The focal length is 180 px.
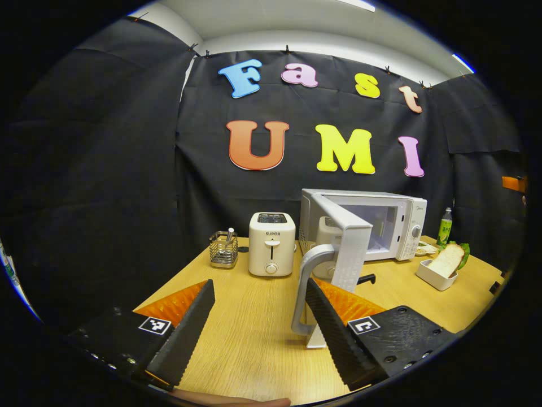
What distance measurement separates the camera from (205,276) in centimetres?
41.2

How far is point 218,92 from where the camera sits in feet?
2.59

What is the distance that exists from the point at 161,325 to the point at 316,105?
107.1 cm

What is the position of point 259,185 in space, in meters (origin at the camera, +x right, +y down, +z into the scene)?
(-0.054, -0.094, 0.836)

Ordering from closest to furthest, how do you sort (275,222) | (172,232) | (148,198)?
(275,222) < (148,198) < (172,232)

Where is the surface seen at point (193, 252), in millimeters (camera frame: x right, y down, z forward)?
(-399, 288, 845)

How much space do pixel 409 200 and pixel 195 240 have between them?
3.075ft

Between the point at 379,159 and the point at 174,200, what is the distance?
3.556 ft

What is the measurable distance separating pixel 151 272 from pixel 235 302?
0.55m

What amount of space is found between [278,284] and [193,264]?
251mm

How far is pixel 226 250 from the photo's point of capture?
19.03 inches

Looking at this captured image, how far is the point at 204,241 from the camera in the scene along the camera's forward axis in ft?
2.77

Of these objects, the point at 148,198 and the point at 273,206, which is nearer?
the point at 148,198

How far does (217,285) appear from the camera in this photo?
0.38 m

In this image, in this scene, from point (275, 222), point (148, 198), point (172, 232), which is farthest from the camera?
point (172, 232)

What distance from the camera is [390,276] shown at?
0.40 m

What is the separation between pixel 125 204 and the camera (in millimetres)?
521

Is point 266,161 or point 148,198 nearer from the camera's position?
point 148,198

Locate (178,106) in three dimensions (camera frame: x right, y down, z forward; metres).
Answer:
(-0.464, -0.562, 0.703)

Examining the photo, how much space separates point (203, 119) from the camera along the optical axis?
786 millimetres

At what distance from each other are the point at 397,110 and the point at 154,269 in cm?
167.7

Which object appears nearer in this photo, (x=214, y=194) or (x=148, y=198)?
(x=148, y=198)

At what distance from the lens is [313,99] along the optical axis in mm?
829
